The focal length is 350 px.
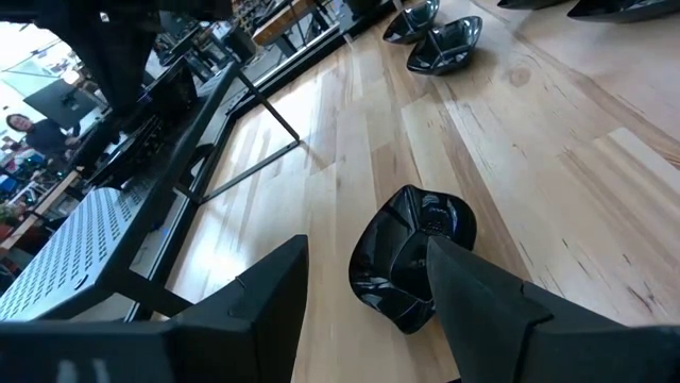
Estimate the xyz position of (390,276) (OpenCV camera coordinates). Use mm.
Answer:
(32, 55, 232)

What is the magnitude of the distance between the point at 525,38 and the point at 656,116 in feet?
0.55

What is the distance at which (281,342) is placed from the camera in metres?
0.07

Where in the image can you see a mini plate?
[410,256]

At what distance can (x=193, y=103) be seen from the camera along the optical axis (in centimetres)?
37.3

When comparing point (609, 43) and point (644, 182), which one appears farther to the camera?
point (609, 43)

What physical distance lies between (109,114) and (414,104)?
0.973ft

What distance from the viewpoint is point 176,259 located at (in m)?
0.49

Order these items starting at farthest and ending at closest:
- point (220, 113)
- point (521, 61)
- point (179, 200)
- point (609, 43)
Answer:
point (220, 113) > point (179, 200) > point (521, 61) > point (609, 43)

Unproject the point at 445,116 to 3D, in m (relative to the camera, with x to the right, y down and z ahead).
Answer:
(0.099, -0.075, 0.330)

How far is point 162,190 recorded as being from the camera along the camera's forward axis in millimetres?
243

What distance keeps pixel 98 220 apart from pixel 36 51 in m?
4.58

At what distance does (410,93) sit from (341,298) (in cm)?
25.3

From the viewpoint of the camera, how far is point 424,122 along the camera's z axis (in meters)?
0.34

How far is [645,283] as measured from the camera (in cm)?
15.6

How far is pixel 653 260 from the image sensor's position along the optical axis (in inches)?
6.29

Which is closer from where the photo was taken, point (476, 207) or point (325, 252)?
point (476, 207)

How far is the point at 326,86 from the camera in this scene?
1.907 feet
